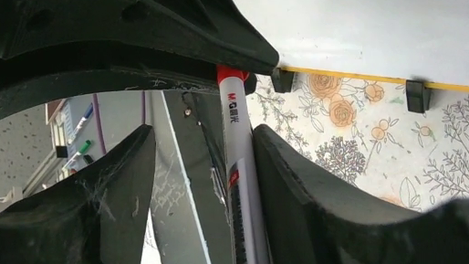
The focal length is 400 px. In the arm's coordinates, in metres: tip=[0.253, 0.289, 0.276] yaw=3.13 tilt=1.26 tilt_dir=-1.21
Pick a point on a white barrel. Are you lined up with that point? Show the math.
White barrel: pixel (237, 133)
Going straight down, the gripper lands at: (452, 148)
Error right in the picture ≈ 0.015 m, ignoring height (the point only appears left of the landing spot because of the viewpoint)
Error up in the picture ≈ -0.002 m
Picture right, in the arm's axes = (cos(yaw), sin(yaw)) = (cos(3.13), sin(3.13)) = (-1.000, 0.012)
Picture up, in the arm's axes = (-sin(yaw), cos(yaw)) = (-0.012, -1.000)
Move = error right × picture right + error up × picture up = 0.015 × (-1.000, 0.012) + (-0.002) × (-0.012, -1.000) = (-0.015, 0.002) m
New position = tip + move = (0.253, 0.289) + (-0.015, 0.002) = (0.238, 0.291) m
Distance to move = √((-0.015)² + 0.002²) = 0.015 m
Lined up (within 0.02 m)? 0.015 < 0.02, so yes
